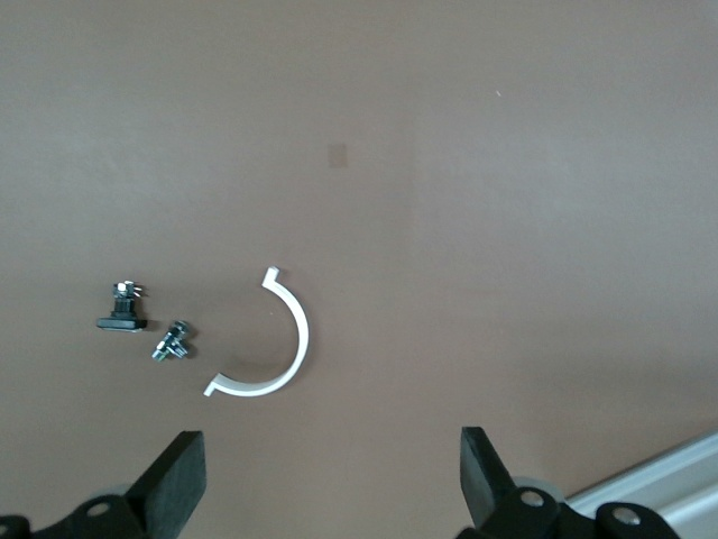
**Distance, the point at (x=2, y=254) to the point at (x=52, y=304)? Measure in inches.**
3.6

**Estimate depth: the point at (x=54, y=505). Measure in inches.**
24.6

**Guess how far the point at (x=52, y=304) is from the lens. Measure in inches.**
23.2

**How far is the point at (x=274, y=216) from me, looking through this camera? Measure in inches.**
22.2

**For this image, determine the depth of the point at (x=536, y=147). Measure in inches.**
21.4

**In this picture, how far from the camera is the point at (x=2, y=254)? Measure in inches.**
22.9

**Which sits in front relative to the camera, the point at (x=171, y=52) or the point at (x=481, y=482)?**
point at (x=481, y=482)

